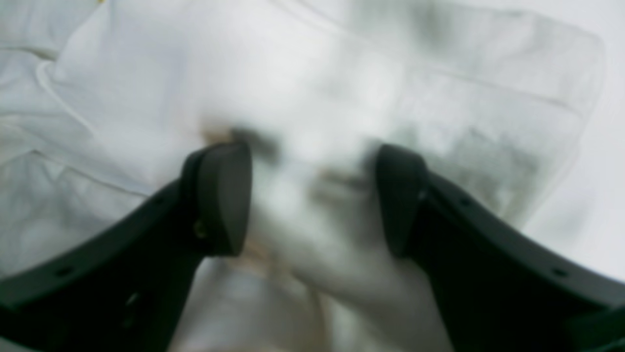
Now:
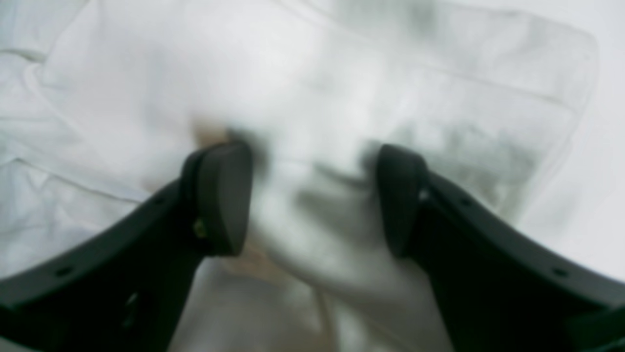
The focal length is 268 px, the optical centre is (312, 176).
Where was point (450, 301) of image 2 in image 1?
on the gripper
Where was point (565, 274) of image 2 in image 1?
on the gripper
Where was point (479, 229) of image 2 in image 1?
on the gripper
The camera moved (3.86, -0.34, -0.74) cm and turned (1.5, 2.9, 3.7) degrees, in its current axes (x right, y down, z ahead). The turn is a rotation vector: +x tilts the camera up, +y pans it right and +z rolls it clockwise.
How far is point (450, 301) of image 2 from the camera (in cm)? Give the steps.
Same point in image 1: it moves with the camera, so can't triangulate
Depth by eye ≈ 7.4 cm
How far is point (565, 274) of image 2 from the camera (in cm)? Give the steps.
Same point in image 1: it moves with the camera, so can't triangulate
Depth by eye ≈ 5.2 cm
